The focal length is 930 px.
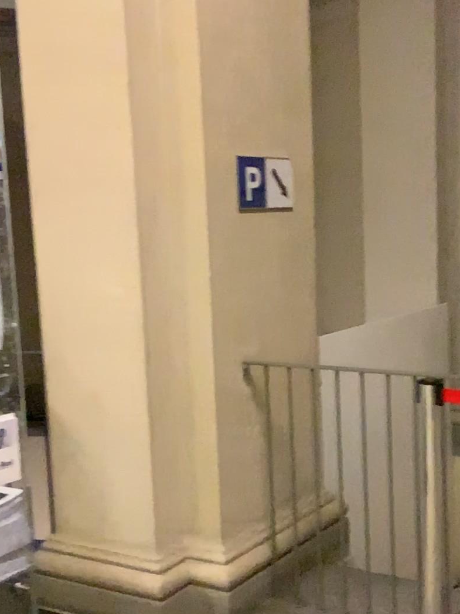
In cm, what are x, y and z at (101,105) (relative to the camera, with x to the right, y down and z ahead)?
(-48, -75, 354)

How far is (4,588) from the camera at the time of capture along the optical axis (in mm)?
3168

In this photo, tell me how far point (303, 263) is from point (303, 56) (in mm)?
920

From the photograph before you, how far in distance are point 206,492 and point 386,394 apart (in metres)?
0.85

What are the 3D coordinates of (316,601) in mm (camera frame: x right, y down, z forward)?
(350, 1198, 3737)

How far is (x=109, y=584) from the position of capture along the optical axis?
3751 millimetres

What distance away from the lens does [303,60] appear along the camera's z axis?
418 centimetres

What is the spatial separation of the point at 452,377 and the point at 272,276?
1.01 meters

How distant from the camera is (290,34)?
4.08 metres

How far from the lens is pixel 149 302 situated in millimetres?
3563

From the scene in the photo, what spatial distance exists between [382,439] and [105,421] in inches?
43.0

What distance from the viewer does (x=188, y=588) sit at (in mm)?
3707

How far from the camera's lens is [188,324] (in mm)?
3583

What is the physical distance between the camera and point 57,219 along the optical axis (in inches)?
147

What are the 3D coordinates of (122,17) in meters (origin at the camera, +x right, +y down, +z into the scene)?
(-0.39, -1.05, 3.46)

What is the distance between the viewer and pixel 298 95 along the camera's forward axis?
4135 millimetres
